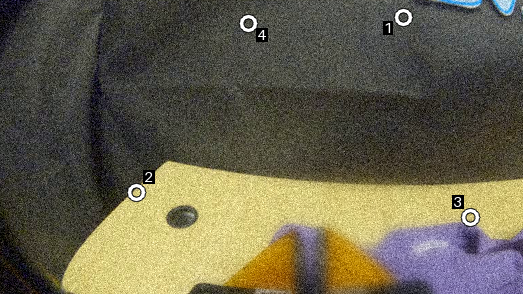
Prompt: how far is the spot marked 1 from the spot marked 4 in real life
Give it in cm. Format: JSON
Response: {"answer_cm": 27.1}

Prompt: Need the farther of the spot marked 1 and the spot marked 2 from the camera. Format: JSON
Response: {"answer": "spot marked 2"}

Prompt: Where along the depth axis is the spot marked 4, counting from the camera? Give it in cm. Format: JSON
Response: {"answer_cm": 34.2}

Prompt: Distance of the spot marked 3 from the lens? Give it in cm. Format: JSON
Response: {"answer_cm": 23.1}

